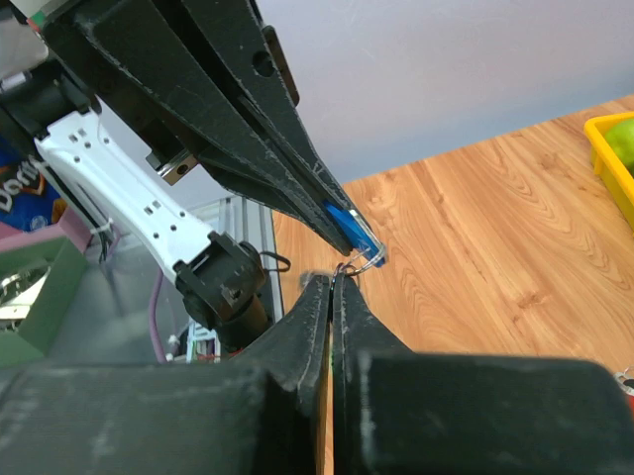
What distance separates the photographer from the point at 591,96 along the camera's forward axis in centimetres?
73.5

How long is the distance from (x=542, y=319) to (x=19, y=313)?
2.389 ft

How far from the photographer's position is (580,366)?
1.32 inches

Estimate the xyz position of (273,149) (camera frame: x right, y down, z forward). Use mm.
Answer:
(-16, -33, 161)

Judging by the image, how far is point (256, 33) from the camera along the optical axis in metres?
0.147

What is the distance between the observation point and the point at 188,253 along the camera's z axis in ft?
1.421

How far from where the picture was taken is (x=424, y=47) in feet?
2.127

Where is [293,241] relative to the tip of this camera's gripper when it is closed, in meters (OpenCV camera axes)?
(-0.034, -0.010, 0.502)

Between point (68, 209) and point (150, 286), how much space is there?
219 millimetres

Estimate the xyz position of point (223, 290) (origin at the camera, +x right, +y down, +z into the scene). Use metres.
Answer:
(-0.093, 0.053, 0.428)

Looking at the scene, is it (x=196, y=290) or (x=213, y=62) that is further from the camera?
(x=196, y=290)

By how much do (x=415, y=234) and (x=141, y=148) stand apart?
1.502ft

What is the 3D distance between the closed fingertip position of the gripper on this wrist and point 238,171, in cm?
6.6

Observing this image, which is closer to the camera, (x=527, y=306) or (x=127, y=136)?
(x=527, y=306)

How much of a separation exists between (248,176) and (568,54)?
0.723 metres

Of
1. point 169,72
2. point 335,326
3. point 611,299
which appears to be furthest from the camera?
point 611,299

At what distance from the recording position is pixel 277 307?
563 millimetres

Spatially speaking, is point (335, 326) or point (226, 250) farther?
point (226, 250)

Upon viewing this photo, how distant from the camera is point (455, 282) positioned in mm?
518

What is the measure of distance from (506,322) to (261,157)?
0.400 metres

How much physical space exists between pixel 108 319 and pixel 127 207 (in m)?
0.278

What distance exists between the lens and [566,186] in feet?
1.913

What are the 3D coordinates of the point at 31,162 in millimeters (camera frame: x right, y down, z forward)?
(-459, -120, 693)

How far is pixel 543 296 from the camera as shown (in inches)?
18.57

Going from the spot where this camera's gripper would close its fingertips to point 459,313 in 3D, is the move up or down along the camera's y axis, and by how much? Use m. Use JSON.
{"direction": "down", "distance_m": 0.070}

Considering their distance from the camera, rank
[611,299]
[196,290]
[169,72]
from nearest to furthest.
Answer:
[169,72]
[196,290]
[611,299]

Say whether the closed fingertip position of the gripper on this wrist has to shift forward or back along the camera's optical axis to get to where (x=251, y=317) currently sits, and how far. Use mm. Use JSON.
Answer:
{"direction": "forward", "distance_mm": 340}
